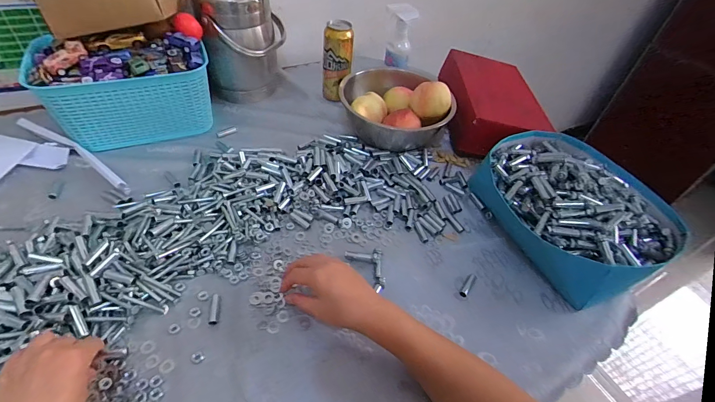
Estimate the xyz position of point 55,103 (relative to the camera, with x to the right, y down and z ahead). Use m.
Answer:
(-0.483, -0.157, 0.558)

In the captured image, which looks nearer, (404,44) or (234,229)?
(234,229)

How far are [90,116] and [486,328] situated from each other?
71.9 cm

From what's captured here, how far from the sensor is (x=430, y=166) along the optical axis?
2.287 ft

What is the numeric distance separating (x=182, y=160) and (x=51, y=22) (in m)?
0.286

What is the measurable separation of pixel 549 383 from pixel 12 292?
2.182 ft

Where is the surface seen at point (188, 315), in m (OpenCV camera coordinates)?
(-0.222, 0.150, 0.457)

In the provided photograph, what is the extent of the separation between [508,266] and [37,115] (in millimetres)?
895

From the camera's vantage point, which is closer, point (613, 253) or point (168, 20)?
point (613, 253)

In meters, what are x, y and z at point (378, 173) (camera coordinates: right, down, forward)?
(0.040, -0.053, 0.666)

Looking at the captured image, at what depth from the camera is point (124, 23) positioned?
0.582 m

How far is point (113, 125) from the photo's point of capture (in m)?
0.619

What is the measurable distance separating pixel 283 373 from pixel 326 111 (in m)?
0.580

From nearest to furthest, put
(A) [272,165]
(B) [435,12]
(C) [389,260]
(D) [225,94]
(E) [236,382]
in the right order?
(E) [236,382] < (C) [389,260] < (A) [272,165] < (D) [225,94] < (B) [435,12]

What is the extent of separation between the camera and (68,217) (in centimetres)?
53.9

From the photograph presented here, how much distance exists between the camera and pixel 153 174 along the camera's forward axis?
61.7 cm

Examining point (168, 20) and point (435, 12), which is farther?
point (435, 12)

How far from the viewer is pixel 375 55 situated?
0.922 m

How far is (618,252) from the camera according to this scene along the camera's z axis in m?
0.492

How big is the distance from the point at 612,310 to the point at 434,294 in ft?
0.864

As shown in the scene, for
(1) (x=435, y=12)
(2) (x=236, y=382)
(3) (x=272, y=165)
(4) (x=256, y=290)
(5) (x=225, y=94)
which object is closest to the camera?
(2) (x=236, y=382)

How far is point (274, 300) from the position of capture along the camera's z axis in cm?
47.7

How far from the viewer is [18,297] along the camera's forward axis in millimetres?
411
